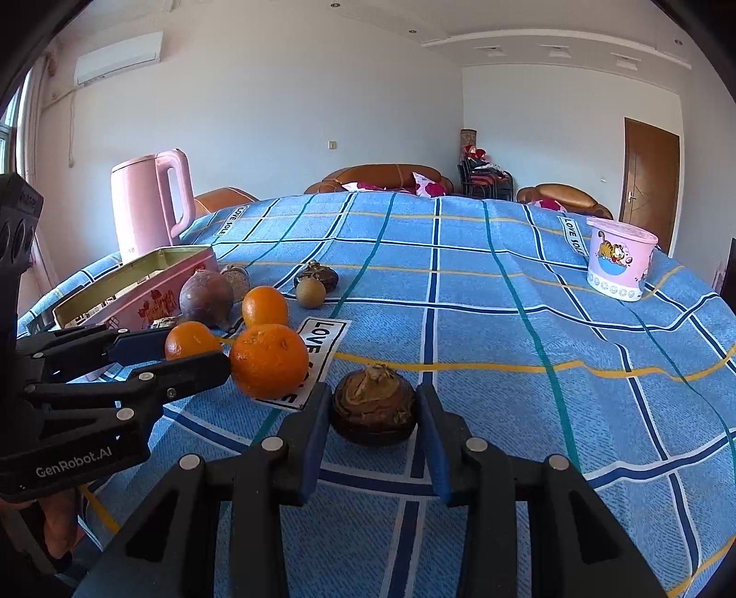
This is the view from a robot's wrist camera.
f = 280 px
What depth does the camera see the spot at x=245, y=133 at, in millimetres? Estimated at 1891mm.
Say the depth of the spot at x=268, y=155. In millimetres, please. The spot at x=268, y=155 sits about 2122mm away.
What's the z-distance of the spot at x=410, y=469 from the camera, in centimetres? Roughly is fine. About 11cm from the camera.
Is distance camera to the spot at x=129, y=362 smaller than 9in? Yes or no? yes
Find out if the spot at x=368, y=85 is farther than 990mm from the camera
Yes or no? yes
